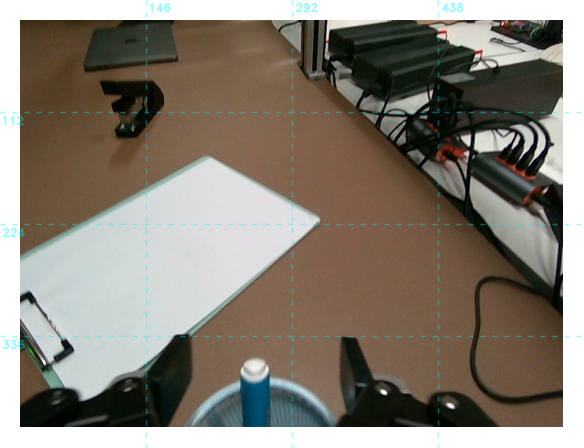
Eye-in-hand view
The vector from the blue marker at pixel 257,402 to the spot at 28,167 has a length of 534 mm.
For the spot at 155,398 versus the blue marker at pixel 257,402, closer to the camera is the spot at 155,398.
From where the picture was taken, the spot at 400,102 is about 682 mm away.
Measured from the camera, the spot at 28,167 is 510 mm away.
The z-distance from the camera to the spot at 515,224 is 436 mm.
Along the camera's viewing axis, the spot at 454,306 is 340 mm out.
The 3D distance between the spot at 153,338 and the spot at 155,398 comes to 217 mm.
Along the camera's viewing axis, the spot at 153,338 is 311 mm out.
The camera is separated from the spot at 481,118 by 576 mm.
